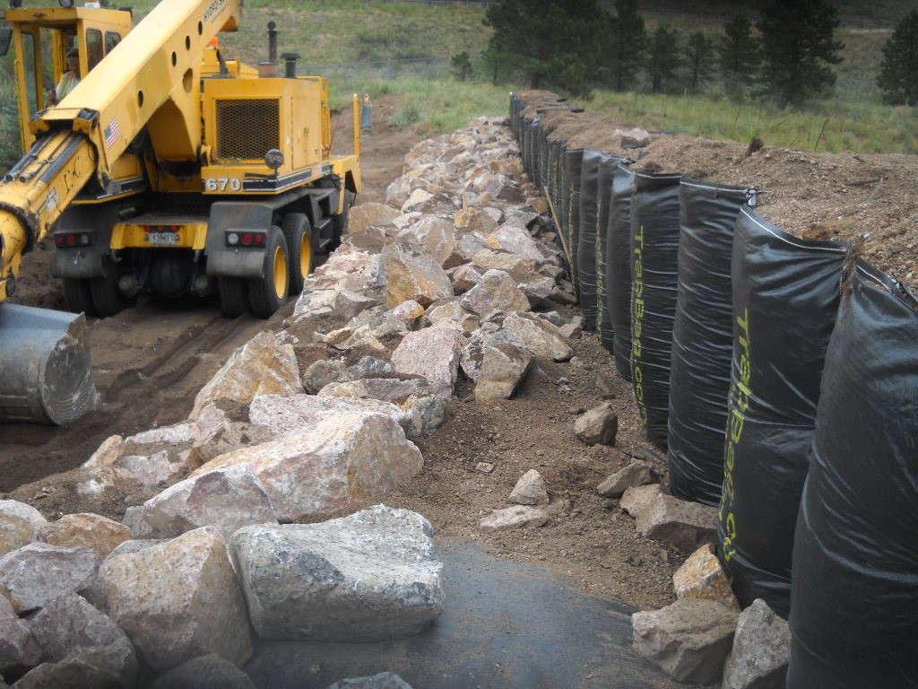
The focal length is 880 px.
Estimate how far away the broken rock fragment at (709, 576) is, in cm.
304.8
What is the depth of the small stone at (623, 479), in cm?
412.5
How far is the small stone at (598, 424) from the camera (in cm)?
478.5
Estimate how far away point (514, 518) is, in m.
3.924
